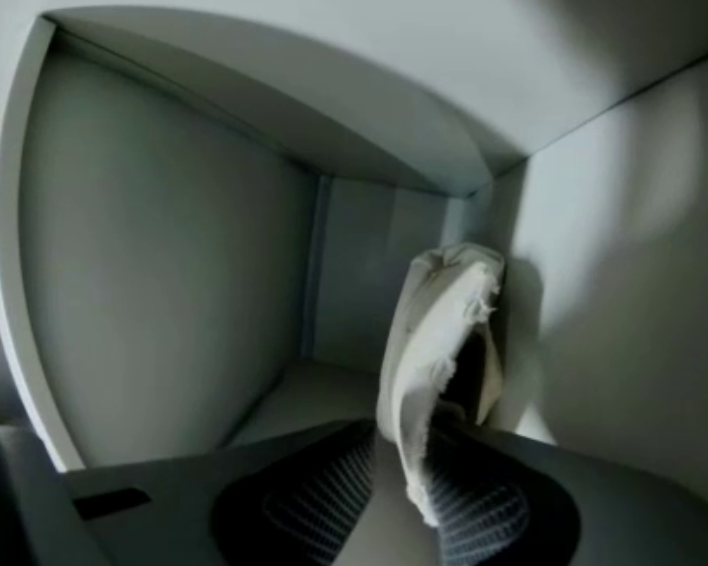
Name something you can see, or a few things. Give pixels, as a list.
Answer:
- pale crumpled cloth (440, 331)
- grey locker (151, 295)

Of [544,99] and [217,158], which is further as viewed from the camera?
[217,158]

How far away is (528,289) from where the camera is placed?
122 mm

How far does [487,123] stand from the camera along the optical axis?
11.8cm

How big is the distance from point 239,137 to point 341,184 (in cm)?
17.8

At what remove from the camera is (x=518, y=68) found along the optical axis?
0.069 meters

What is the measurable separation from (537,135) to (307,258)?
33.0cm

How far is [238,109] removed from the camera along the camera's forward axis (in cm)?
15.2

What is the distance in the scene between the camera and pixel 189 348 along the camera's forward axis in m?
0.184

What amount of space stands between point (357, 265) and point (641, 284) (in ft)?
1.089

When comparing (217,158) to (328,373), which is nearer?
(217,158)

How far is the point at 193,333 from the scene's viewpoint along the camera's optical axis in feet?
0.615

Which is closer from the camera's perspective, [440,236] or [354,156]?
[354,156]

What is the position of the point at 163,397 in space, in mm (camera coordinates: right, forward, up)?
(-134, 157, -76)

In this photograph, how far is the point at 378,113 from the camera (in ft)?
0.449

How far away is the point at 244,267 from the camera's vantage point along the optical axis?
0.246 metres

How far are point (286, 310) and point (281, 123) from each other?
234 millimetres

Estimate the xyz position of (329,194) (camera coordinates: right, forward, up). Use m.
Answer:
(-0.036, 0.363, 0.124)
